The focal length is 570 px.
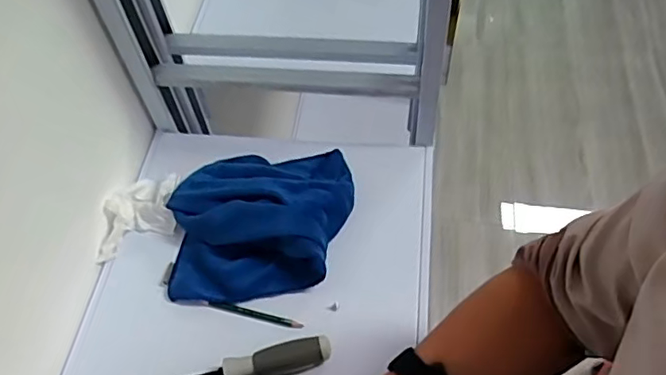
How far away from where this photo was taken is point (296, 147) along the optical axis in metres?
0.82

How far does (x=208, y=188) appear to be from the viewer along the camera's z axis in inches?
28.38

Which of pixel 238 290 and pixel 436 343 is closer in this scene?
pixel 436 343

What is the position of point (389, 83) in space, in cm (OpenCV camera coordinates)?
(7.4, -13.7, 75.1)

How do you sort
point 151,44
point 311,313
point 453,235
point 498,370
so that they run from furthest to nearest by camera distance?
1. point 453,235
2. point 151,44
3. point 311,313
4. point 498,370

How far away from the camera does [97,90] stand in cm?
73.6

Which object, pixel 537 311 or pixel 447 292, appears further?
pixel 447 292

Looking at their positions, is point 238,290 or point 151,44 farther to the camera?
point 151,44

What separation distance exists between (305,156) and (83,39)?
32.1 centimetres

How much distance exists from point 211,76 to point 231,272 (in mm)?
273

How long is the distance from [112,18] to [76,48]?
5.6cm

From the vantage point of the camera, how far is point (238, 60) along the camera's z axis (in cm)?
79.4

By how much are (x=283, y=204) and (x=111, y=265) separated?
9.75 inches

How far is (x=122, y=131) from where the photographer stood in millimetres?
783

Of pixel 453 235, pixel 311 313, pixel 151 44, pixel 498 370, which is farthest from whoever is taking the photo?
pixel 453 235

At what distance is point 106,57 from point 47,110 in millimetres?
99

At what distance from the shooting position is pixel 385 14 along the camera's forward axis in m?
0.85

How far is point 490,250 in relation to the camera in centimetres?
209.4

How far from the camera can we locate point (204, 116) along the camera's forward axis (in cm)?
102.5

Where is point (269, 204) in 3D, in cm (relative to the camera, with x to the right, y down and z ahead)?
(-7.6, 2.0, 67.9)

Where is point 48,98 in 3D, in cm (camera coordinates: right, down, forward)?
(-34.9, -10.8, 69.5)

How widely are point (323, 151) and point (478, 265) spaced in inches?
57.36

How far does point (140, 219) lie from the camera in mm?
754
